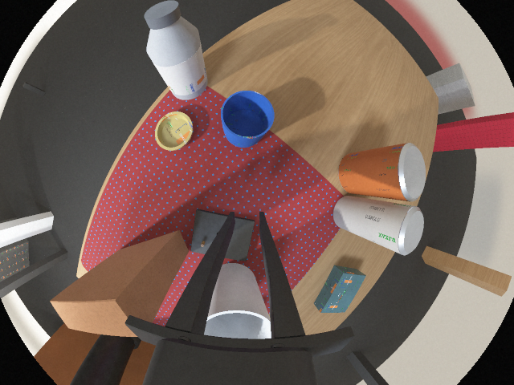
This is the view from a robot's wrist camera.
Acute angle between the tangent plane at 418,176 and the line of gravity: 90 deg
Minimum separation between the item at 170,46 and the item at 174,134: 2.4 cm
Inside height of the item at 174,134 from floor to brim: 1.0 cm
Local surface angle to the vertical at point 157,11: 90 deg
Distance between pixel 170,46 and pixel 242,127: 13.5 cm
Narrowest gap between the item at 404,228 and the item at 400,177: 0.4 cm
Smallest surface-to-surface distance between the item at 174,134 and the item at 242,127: 3.9 cm
